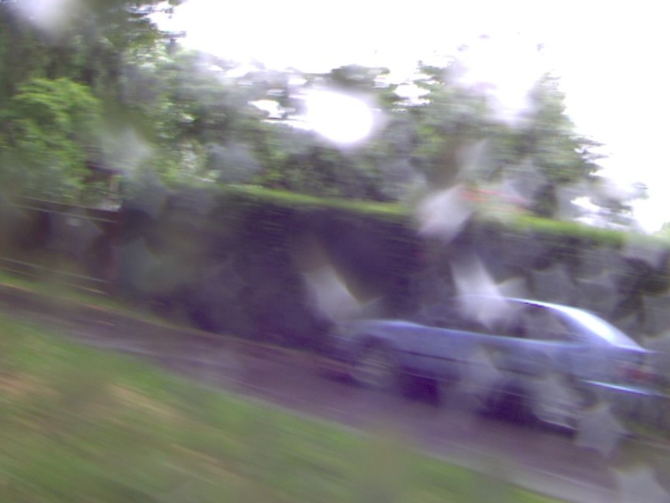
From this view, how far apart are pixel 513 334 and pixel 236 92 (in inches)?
336

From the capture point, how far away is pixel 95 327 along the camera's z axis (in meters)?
11.9

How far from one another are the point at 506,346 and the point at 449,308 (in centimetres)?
253

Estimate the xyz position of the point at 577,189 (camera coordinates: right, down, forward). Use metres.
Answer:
(5.04, -1.23, 15.70)

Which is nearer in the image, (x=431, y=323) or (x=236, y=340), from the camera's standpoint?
(x=431, y=323)

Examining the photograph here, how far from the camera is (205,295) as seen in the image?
1422cm

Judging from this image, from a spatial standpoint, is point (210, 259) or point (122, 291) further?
point (122, 291)

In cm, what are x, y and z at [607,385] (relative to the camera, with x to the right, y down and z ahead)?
(297, 141, 829)

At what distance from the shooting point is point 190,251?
14449 mm

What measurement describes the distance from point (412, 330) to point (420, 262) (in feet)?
7.44

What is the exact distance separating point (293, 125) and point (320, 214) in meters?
4.11

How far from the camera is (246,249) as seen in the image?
1364cm

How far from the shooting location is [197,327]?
14.1 metres

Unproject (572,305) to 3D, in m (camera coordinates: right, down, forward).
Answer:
(3.22, 0.71, 10.33)

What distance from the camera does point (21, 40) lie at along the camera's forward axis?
23.5m

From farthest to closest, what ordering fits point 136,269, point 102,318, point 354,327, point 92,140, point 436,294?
point 92,140 → point 136,269 → point 102,318 → point 436,294 → point 354,327

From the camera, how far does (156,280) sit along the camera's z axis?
15220 mm

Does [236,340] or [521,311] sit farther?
[236,340]

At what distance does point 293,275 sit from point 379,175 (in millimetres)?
2282

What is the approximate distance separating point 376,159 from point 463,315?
4778 mm

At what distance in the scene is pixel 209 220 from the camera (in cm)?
1423

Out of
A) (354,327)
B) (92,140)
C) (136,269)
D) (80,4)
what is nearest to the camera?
(354,327)

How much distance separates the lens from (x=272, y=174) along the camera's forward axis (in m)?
17.5
